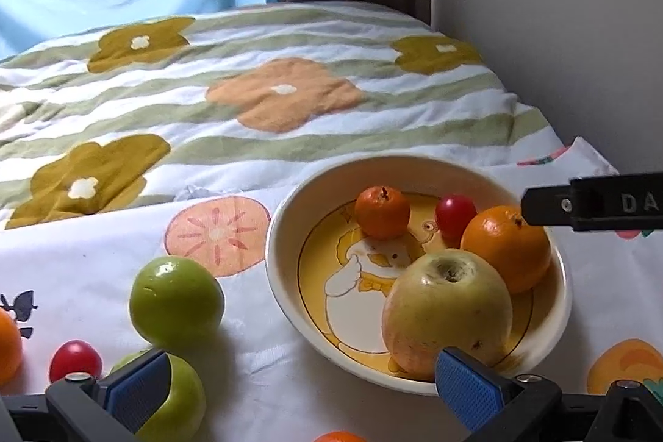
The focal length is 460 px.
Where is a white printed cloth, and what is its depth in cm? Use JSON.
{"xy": [66, 255], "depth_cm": 31.9}
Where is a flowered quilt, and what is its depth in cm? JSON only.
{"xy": [249, 90], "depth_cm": 83.7}
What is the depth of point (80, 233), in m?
0.337
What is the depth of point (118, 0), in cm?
126.8
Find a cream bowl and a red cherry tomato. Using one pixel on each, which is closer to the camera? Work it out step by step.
Cream bowl: pixel (277, 249), depth ~ 28.1 cm
Red cherry tomato: pixel (454, 212), depth ~ 31.0 cm
Comparison: 28.1 < 31.0
Answer: cream bowl
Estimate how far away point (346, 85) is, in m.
0.861
